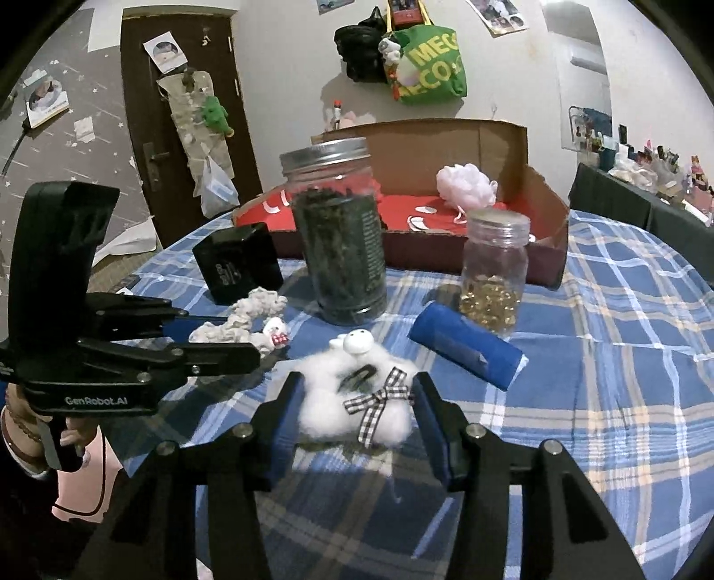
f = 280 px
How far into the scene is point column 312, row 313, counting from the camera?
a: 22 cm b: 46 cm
a
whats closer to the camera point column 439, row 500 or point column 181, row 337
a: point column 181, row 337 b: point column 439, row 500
b
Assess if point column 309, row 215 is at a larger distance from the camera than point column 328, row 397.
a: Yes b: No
a
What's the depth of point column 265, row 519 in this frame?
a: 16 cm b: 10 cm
b
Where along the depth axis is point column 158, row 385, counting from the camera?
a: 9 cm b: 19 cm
a
